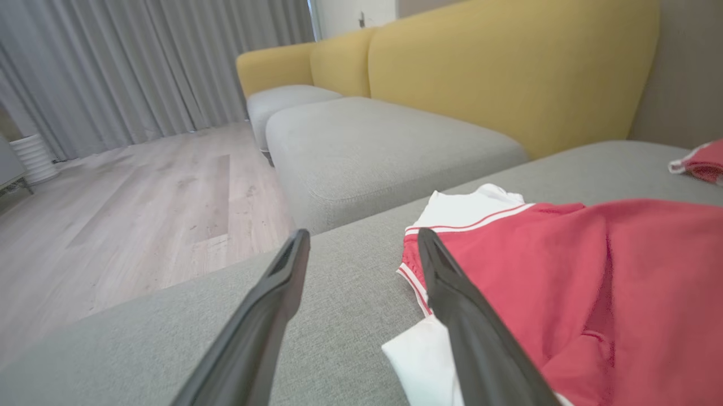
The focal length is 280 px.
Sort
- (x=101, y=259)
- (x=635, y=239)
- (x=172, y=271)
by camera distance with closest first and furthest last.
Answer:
(x=635, y=239) → (x=172, y=271) → (x=101, y=259)

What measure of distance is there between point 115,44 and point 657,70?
3.735m

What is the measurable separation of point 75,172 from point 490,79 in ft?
10.065

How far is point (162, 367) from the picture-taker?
219 millimetres

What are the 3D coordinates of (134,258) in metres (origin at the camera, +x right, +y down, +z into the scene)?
(-0.855, 0.165, 1.013)

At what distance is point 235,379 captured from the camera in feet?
0.179

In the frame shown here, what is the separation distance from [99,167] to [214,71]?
142.8cm

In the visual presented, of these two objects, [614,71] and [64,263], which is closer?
[614,71]

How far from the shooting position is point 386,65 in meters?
1.273

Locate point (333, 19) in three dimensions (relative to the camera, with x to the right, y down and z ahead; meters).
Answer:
(-0.251, -1.752, 2.426)

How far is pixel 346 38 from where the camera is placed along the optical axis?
64.60 inches

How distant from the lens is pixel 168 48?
260.3 centimetres

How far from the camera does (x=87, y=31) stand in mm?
2317

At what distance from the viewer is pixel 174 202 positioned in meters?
1.416

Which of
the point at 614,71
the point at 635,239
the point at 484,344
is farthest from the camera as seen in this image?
the point at 614,71

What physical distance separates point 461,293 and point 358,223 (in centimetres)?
31.2

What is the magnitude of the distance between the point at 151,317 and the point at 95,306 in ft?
2.702

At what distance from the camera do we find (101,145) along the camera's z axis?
271.0 cm

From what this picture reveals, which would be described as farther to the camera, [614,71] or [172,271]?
[172,271]

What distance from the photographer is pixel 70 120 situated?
252.9cm

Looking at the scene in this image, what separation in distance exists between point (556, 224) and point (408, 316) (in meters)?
0.161

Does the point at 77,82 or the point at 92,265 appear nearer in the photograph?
the point at 92,265

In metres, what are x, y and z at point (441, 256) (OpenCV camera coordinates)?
(0.027, 0.014, 0.093)
